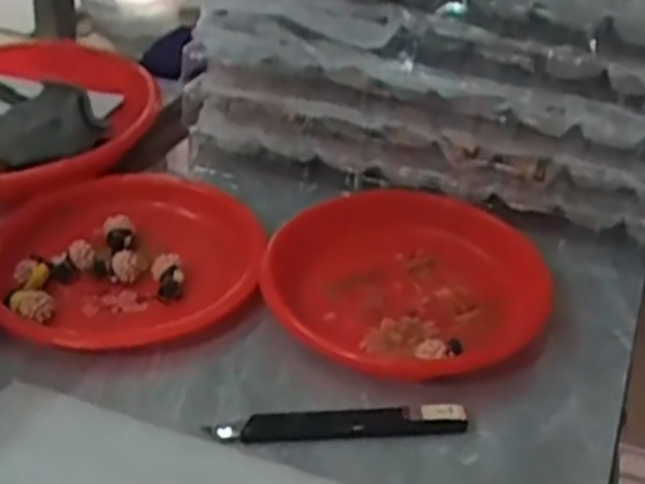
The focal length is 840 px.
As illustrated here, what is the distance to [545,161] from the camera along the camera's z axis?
0.593 m

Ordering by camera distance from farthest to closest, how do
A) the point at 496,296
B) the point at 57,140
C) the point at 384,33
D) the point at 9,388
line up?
the point at 57,140 → the point at 384,33 → the point at 496,296 → the point at 9,388

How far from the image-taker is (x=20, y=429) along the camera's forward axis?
1.485 ft

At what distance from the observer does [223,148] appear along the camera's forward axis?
689 millimetres

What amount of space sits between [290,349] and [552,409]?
155 mm

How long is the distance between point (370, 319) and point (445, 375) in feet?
0.240

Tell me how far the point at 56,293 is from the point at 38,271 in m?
0.021

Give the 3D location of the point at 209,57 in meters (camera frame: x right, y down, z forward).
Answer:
(-0.089, -0.145, 0.666)

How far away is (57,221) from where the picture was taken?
0.604 meters

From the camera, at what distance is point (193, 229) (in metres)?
0.600

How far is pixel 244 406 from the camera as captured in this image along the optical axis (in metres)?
0.477

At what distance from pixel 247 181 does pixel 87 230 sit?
0.145m

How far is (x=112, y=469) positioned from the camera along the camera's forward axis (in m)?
0.429

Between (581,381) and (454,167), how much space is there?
0.637 feet

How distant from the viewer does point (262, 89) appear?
0.652 m

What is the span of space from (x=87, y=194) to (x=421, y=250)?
0.825 feet

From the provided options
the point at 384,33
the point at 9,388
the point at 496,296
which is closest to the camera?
the point at 9,388

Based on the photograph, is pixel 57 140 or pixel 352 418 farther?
pixel 57 140

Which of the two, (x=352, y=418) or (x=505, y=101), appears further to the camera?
(x=505, y=101)

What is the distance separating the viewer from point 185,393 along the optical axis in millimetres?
481

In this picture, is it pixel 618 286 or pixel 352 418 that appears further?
pixel 618 286

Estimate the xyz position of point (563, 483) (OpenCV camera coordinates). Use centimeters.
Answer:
(12.7, 12.7, 44.3)

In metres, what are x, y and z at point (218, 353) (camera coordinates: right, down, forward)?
(-0.063, 0.068, 0.512)
